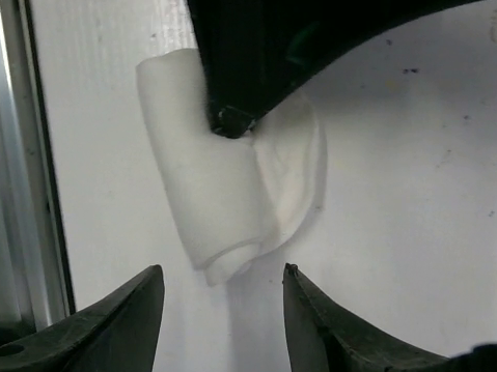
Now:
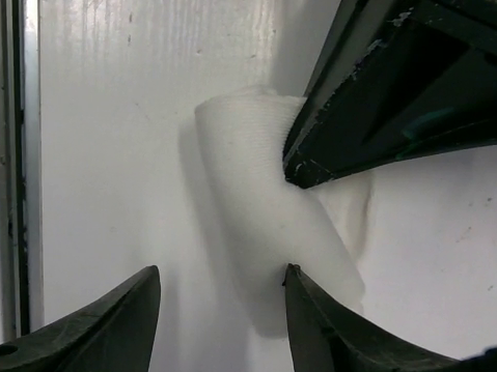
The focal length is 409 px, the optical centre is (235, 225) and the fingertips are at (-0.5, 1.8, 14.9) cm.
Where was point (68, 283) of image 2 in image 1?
[89, 263]
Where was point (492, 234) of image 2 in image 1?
[479, 154]
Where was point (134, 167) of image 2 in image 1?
[119, 139]
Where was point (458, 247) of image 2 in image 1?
[439, 172]
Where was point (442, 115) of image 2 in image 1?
[312, 30]
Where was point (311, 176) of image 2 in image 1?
[235, 122]
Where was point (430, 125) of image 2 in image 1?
[307, 44]
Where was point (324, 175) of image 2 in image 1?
[245, 119]
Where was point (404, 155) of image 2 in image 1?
[297, 81]
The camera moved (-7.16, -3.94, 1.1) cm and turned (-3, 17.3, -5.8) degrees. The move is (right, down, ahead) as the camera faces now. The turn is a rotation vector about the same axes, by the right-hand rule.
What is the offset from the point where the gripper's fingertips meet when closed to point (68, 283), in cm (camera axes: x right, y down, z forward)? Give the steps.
Match in image 1: (89, 263)
Lens distortion: small
Corrected for the turn = (89, 263) rotated by (3, -17.3, 5.8) degrees = (-74, 222)
Shift in x = -74 − 68 = -142 px
Pixels from centre = -74 − 235 = -309 px
Depth = (focal length × move right − pixels from centre × move ahead) / shift = (409 × (-7.16) − (-309) × 1.1) / (-142) = (-2928.44 − (-339.9)) / (-142) = -2588.54 / (-142) = 18.2 cm
Right of the camera = (x − centre x) × depth / focal length = (68 − 235) × 18.2 / 409 = -7.4 cm
Down from the camera = (y − centre y) × depth / focal length = (283 − 225) × 18.2 / 409 = 2.6 cm
From the fingertips = (right, down, depth) − fingertips = (-7.4, 2.6, 18.2) − (-0.5, 1.8, 14.9) = (-6.9, 0.8, 3.3) cm
Between the fingers? no
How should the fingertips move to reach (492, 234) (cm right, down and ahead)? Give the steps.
Match in image 1: (479, 154)
Lens distortion: small
Corrected for the turn = (479, 154) rotated by (3, -17.3, 5.8) degrees = (341, 158)
Shift in x = 341 − 492 = -151 px
Pixels from centre = 341 − 235 = 106 px
Depth = (focal length × move right − pixels from centre × move ahead) / shift = (409 × (-7.16) − 106 × 1.1) / (-151) = (-2928.44 − 116.6) / (-151) = -3045.04 / (-151) = 20.2 cm
Right of the camera = (x − centre x) × depth / focal length = (492 − 235) × 20.2 / 409 = 12.7 cm
Down from the camera = (y − centre y) × depth / focal length = (234 − 225) × 20.2 / 409 = 0.4 cm
From the fingertips = (right, down, depth) − fingertips = (12.7, 0.4, 20.2) − (-0.5, 1.8, 14.9) = (13.2, -1.4, 5.3) cm
Between the fingers? no
